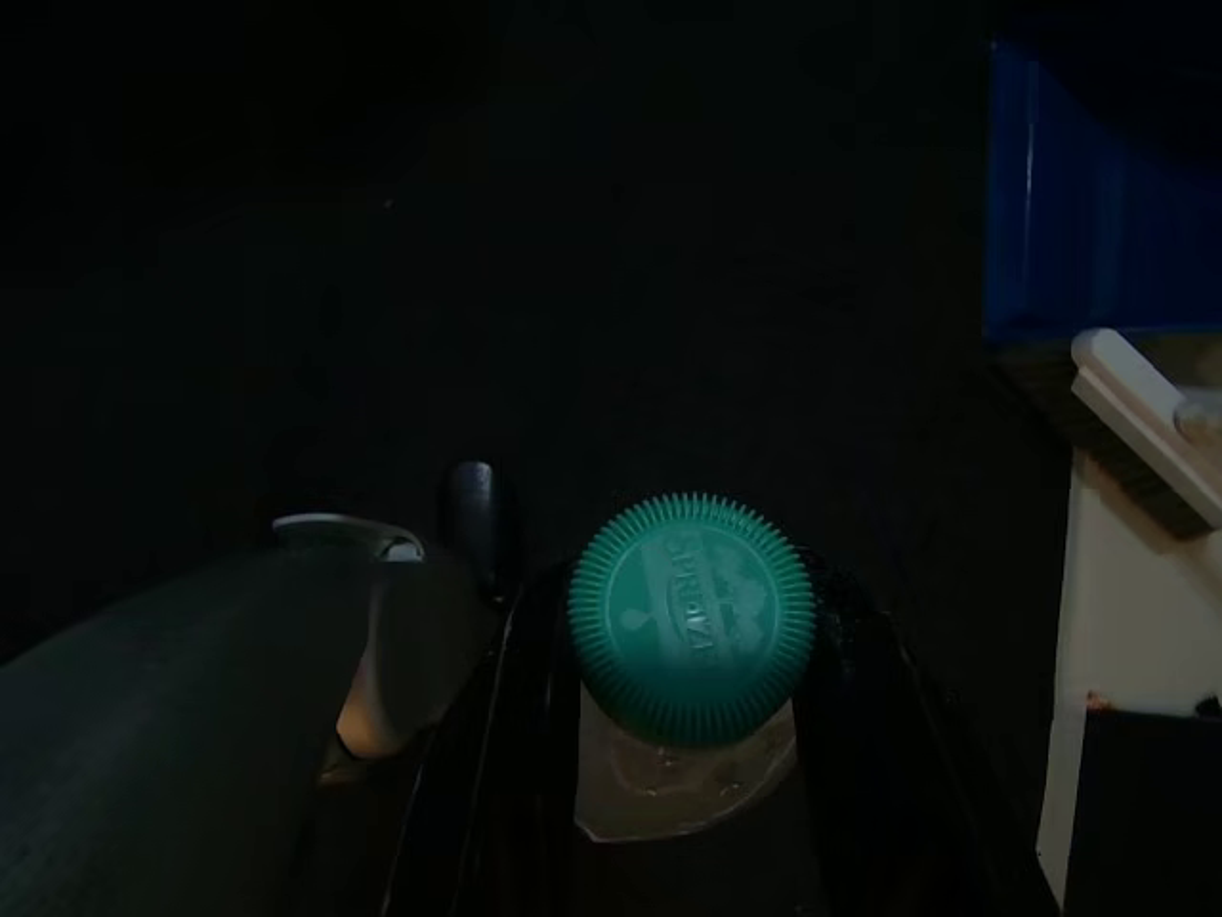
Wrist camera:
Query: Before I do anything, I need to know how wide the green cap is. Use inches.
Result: 1.0 inches.
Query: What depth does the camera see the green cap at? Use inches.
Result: 3.2 inches.
